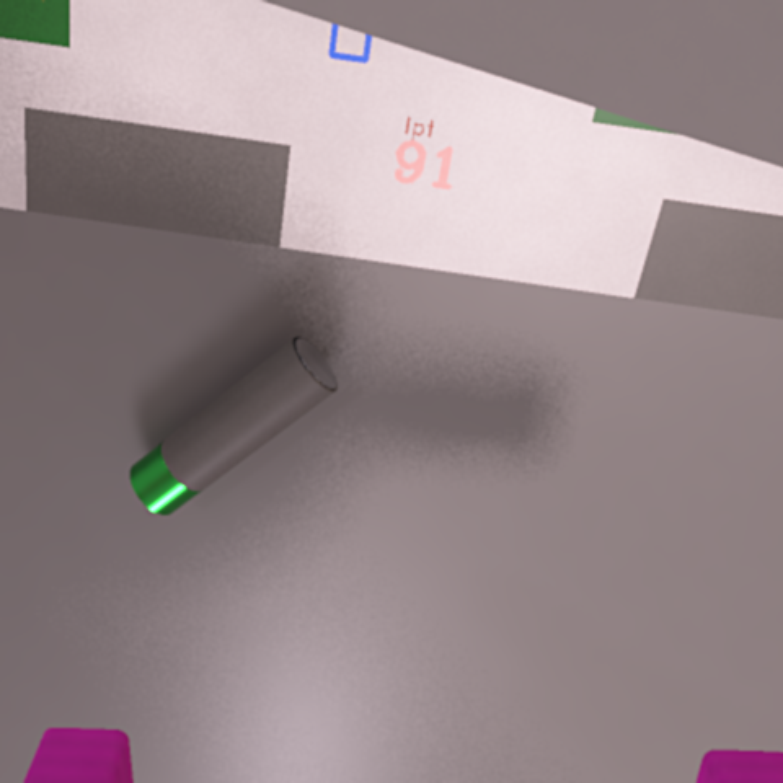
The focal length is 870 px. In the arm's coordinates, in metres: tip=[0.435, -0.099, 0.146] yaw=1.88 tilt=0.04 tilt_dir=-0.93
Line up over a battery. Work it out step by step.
Battery: at (234, 426)
Going straight down, the gripper lands at: (401, 413)
Error right in the picture ≈ -0.036 m
Error up in the picture ≈ 0.002 m
Picture right, in the arm's axes = (cos(yaw), sin(yaw)) = (cos(1.88), sin(1.88)) = (-0.304, 0.953)
Picture up, in the arm's axes = (-sin(yaw), cos(yaw)) = (-0.953, -0.304)
Move = error right × picture right + error up × picture up = -0.036 × (-0.304, 0.953) + 0.002 × (-0.953, -0.304) = (0.009, -0.035) m
Target = tip + move = (0.435, -0.099) + (0.009, -0.035) = (0.444, -0.134) m
Distance to move = √(0.009² + (-0.035)²) = 0.036 m
Lined up before the move (within 0.02 m)? 0.036 ≥ 0.02, so no
